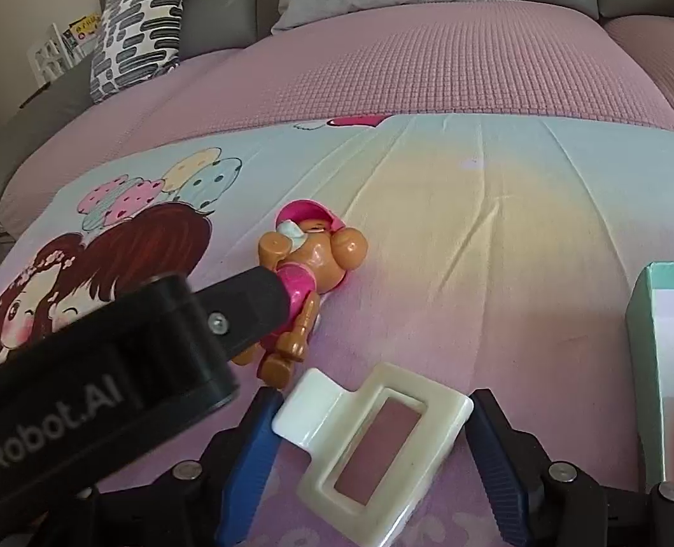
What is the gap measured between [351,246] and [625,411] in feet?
0.40

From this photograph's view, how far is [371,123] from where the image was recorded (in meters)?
0.28

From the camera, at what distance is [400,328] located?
156mm

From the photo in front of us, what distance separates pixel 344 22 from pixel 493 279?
58.6 cm

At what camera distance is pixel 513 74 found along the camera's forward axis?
304 mm

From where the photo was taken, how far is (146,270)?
0.23 m

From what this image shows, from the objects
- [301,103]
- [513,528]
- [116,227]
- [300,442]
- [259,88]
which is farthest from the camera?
[259,88]

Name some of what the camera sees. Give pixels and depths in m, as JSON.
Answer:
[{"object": "cream hair clip", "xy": [377, 455], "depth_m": 0.101}, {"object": "teal box", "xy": [644, 315], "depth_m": 0.098}, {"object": "cartoon blanket", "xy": [491, 238], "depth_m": 0.171}]

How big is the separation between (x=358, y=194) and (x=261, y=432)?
0.503 feet

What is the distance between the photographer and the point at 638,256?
138 mm

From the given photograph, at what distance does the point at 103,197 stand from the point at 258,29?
0.75 meters

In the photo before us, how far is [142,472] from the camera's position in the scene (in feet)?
0.48

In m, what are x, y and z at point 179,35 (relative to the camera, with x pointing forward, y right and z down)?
(0.869, -0.443, -0.653)

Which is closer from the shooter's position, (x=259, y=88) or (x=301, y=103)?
(x=301, y=103)

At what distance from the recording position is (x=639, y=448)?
0.306ft

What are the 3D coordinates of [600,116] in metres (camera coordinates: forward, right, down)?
(0.246, 0.209, -0.131)

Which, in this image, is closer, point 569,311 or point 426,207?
point 569,311

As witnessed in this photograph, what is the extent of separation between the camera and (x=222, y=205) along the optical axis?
0.26 meters
